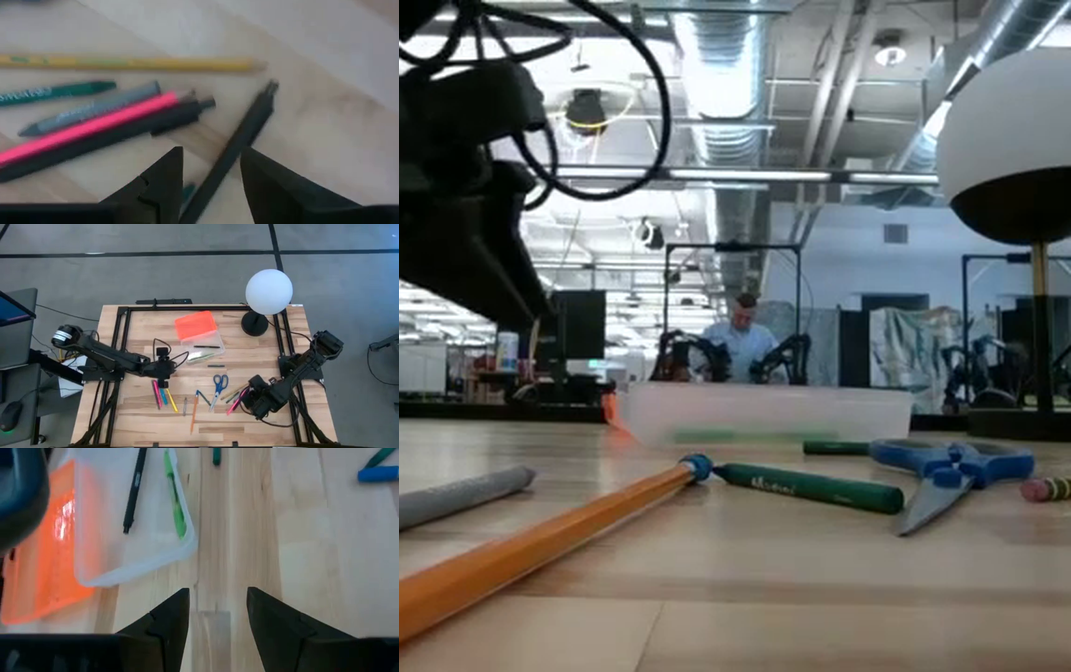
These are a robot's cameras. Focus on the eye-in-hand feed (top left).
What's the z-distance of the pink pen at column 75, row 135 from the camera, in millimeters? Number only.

134

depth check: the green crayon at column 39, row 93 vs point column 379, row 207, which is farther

green crayon at column 39, row 93

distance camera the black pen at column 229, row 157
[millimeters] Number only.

141

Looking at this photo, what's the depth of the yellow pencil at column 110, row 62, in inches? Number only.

5.5

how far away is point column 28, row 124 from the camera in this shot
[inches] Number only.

5.5

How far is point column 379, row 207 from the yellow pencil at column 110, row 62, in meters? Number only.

0.138

